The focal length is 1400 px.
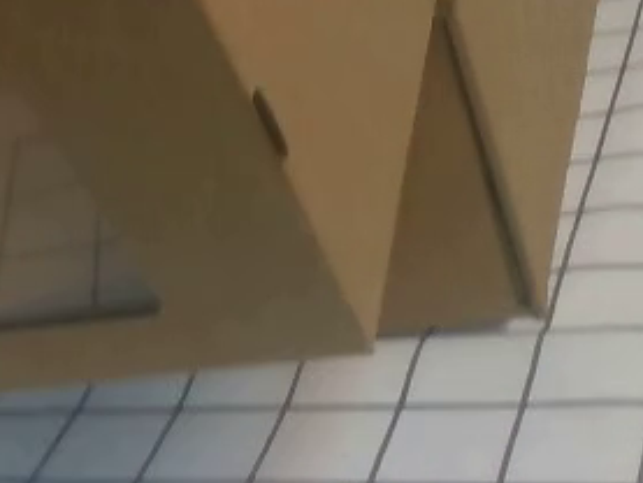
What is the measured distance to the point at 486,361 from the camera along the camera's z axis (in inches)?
20.63

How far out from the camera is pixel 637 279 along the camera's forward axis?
0.535m

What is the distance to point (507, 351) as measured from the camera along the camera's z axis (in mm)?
525

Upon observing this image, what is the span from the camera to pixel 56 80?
0.294 metres

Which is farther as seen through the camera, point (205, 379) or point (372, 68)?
point (205, 379)

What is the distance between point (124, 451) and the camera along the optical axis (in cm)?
55.1

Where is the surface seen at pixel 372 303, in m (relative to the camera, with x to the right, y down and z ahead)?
(0.013, 0.015, 0.350)

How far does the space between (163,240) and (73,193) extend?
0.023 m

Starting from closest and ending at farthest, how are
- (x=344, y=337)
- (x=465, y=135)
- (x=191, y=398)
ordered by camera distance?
(x=344, y=337) → (x=465, y=135) → (x=191, y=398)

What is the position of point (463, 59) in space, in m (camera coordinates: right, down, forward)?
(0.048, -0.061, 0.469)

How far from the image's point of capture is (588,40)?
2.254 ft

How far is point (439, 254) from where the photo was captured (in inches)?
20.66

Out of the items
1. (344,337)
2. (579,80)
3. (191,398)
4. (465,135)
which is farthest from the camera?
(579,80)

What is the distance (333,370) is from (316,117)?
0.774ft

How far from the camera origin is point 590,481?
458mm

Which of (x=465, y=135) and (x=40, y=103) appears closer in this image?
(x=40, y=103)

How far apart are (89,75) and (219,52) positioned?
29mm

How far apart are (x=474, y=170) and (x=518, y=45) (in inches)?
2.69

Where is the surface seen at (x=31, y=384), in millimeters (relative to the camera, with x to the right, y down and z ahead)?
(-77, 38, 379)

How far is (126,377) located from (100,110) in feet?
0.311

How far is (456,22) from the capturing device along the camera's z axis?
1.508ft

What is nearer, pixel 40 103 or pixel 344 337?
pixel 40 103

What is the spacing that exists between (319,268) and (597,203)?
28.4 cm
